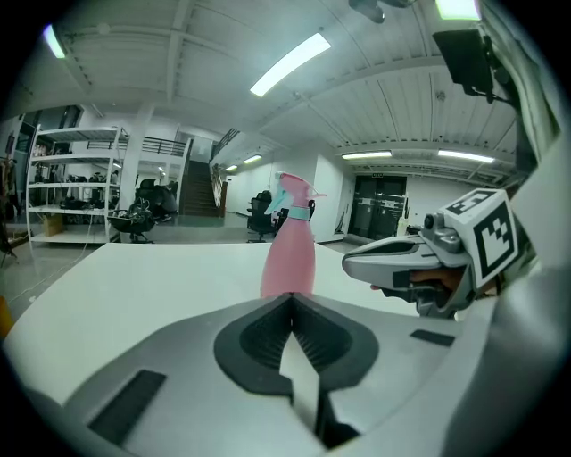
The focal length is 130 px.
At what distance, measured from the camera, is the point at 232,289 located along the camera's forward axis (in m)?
0.242

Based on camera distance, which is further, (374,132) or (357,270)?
(374,132)

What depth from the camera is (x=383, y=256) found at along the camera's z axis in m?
0.130

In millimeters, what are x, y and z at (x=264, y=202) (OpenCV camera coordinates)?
(-490, -558, 2833)

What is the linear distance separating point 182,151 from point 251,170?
2.483m

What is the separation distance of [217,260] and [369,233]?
204.26 inches

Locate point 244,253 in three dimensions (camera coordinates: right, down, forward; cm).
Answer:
(-14.3, 8.5, 42.8)

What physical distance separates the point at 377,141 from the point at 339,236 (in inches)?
126.07

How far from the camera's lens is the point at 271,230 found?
107.50 inches

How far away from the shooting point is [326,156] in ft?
10.892

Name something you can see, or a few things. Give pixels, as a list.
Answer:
- bottle [290, 256]

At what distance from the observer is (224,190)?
4354mm

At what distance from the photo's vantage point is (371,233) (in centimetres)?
440.6

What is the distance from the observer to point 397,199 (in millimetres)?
3777

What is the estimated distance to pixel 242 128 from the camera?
2665 millimetres

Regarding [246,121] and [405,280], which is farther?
[246,121]

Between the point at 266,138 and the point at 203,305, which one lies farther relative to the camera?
the point at 266,138

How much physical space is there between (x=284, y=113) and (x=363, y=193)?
3.883 meters
